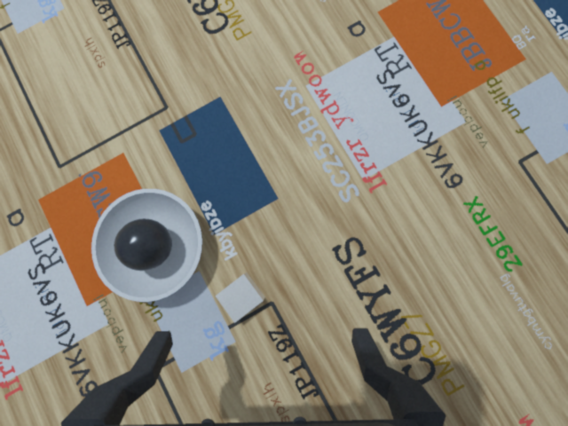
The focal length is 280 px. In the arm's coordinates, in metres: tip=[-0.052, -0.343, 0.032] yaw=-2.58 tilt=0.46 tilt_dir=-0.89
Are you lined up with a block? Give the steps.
Block: at (240, 297)
Spot straight below the gripper: (272, 308)
Error right in the picture ≈ -0.023 m
Error up in the picture ≈ 0.011 m
Picture right, in the arm's axes = (cos(yaw), sin(yaw)) = (cos(-2.58), sin(-2.58)) = (-0.846, -0.533)
Picture up, in the arm's axes = (-sin(yaw), cos(yaw)) = (0.533, -0.846)
Move = error right · picture right + error up · picture up = -0.023 · (-0.846, -0.533) + 0.011 · (0.533, -0.846) = (0.025, 0.003) m
Goal = tip + move = (-0.052, -0.343) + (0.025, 0.003) = (-0.027, -0.340) m
Distance to move = √(0.025² + 0.003²) = 0.025 m
Lined up (within 0.02 m)? 0.025 ≥ 0.02, so no
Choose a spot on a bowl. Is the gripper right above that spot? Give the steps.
Bowl: at (166, 272)
Spot straight below the gripper: (272, 308)
Error right in the picture ≈ -0.087 m
Error up in the picture ≈ 0.029 m
Picture right, in the arm's axes = (cos(yaw), sin(yaw)) = (cos(-2.58), sin(-2.58)) = (-0.846, -0.533)
Picture up, in the arm's axes = (-sin(yaw), cos(yaw)) = (0.533, -0.846)
Move = error right · picture right + error up · picture up = -0.087 · (-0.846, -0.533) + 0.029 · (0.533, -0.846) = (0.089, 0.022) m
Goal = tip + move = (-0.052, -0.343) + (0.089, 0.022) = (0.037, -0.321) m
Distance to move = √(0.089² + 0.022²) = 0.092 m
Lined up (within 0.02 m)? 0.092 ≥ 0.02, so no
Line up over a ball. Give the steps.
Ball: at (143, 244)
Spot straight below the gripper: (272, 308)
Error right in the picture ≈ -0.087 m
Error up in the picture ≈ 0.053 m
Picture right, in the arm's axes = (cos(yaw), sin(yaw)) = (cos(-2.58), sin(-2.58)) = (-0.846, -0.533)
Picture up, in the arm's axes = (-sin(yaw), cos(yaw)) = (0.533, -0.846)
Move = error right · picture right + error up · picture up = -0.087 · (-0.846, -0.533) + 0.053 · (0.533, -0.846) = (0.102, 0.002) m
Goal = tip + move = (-0.052, -0.343) + (0.102, 0.002) = (0.050, -0.341) m
Distance to move = √(0.102² + 0.002²) = 0.102 m
Lined up already (within 0.02 m)? 0.102 ≥ 0.02, so no
